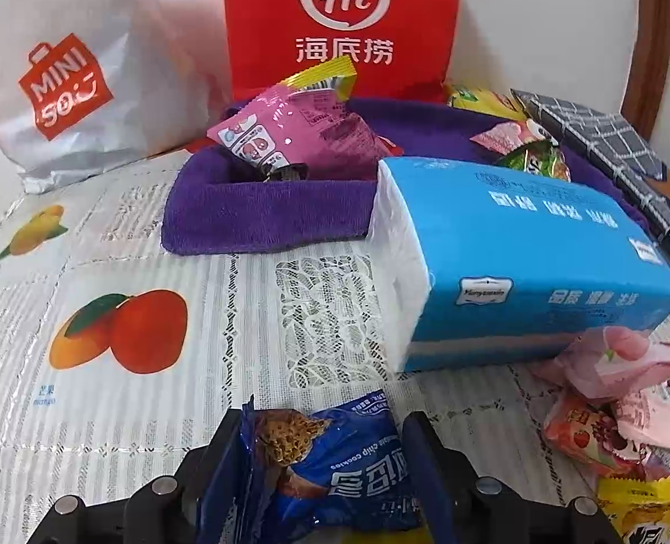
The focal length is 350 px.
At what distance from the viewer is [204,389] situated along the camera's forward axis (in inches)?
4.99

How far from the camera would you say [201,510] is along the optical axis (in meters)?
0.059

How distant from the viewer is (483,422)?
0.120m

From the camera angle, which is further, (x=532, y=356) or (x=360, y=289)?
(x=360, y=289)

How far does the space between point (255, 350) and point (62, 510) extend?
102 millimetres

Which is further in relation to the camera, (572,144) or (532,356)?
(572,144)

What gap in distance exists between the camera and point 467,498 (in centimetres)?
6.3

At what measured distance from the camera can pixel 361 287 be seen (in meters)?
0.172

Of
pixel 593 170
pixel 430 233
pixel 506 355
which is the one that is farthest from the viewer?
pixel 593 170

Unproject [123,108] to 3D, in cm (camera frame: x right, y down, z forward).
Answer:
(-19.1, -16.2, 25.6)

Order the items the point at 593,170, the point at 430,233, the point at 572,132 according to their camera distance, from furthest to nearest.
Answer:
1. the point at 572,132
2. the point at 593,170
3. the point at 430,233

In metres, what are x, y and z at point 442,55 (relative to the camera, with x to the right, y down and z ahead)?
(0.111, -0.234, 0.305)

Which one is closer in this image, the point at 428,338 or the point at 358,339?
the point at 428,338

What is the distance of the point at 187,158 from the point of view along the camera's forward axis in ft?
0.965

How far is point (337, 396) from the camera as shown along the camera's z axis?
127 mm

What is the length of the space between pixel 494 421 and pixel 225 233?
15.9 cm

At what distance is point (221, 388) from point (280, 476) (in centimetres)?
4.7

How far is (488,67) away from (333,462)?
545mm

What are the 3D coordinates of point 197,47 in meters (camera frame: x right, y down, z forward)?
(-0.143, -0.252, 0.301)

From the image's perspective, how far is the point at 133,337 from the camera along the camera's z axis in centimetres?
14.3

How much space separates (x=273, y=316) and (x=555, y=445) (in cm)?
13.6

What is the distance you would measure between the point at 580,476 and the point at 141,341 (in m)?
0.205

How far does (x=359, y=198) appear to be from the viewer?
181 millimetres
